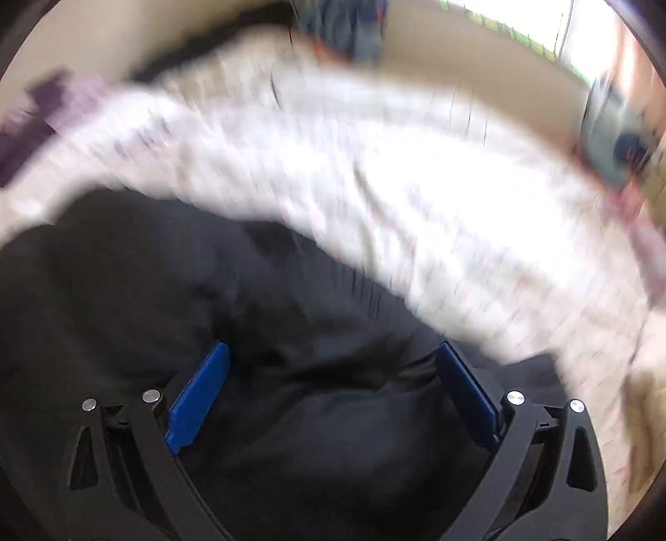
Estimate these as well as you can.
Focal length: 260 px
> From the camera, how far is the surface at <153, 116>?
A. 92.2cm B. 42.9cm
B
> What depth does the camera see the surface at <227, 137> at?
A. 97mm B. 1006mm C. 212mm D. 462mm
D
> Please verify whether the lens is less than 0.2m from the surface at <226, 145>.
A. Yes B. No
B
